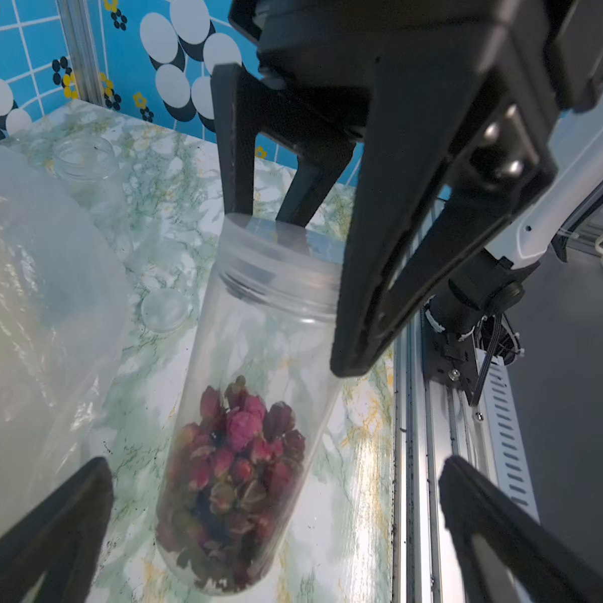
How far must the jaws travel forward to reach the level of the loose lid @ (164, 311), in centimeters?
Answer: 31.0 centimeters
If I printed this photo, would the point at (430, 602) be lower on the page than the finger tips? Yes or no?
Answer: yes
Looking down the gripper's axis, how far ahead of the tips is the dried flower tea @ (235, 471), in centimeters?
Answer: 1.6 centimeters
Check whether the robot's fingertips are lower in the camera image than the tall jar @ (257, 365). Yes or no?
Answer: yes
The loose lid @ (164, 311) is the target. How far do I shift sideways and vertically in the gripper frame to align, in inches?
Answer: left 5.3 inches, then down 5.4 inches
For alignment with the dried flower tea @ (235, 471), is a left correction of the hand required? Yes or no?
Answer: yes
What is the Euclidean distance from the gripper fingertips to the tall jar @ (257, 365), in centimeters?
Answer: 2.9 centimeters
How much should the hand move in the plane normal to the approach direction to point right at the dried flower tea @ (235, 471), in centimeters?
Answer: left 1.2 centimeters, then down 2.1 centimeters
